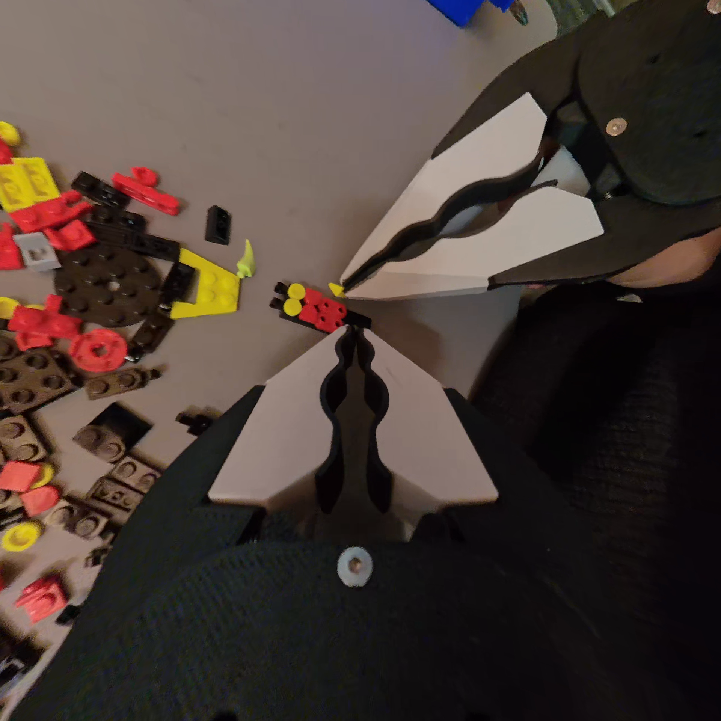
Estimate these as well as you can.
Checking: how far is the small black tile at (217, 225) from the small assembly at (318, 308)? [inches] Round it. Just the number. 2
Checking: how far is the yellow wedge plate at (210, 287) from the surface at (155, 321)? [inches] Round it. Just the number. 1
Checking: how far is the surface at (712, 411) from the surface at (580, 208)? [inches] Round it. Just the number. 5
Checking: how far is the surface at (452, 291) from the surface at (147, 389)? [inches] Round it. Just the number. 5
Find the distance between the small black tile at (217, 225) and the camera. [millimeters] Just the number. 137
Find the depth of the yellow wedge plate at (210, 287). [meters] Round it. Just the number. 0.13
